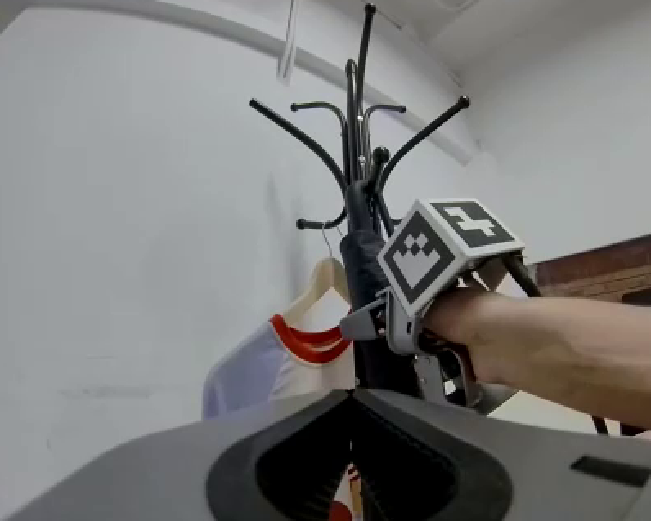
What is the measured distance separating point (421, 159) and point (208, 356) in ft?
4.033

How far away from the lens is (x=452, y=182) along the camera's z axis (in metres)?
1.288

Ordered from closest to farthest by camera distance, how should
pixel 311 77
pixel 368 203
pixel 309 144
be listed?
pixel 368 203 < pixel 309 144 < pixel 311 77

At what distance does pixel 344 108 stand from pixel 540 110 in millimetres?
1415

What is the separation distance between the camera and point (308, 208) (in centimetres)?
72.8

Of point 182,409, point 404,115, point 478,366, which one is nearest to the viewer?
point 478,366

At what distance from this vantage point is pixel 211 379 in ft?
0.725

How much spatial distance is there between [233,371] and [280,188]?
559mm

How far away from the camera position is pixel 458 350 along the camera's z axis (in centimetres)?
16.8

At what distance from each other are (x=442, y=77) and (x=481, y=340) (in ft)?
7.148

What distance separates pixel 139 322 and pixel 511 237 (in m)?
0.629

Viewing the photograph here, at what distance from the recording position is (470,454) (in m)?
0.049

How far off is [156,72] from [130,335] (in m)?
0.721

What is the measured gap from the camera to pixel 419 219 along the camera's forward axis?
0.562ft

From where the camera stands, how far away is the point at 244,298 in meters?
0.583

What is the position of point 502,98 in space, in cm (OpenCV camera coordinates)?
(128.6, -122.2, 136.5)

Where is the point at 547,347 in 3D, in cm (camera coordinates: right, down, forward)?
(13.5, 5.4, 11.2)

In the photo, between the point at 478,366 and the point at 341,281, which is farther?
the point at 341,281

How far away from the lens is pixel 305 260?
0.687 meters

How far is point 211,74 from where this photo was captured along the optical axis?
65.1cm

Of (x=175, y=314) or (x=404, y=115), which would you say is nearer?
(x=175, y=314)

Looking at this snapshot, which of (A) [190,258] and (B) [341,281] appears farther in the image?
(A) [190,258]

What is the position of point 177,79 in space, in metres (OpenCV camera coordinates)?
(-0.452, -0.537, 0.591)
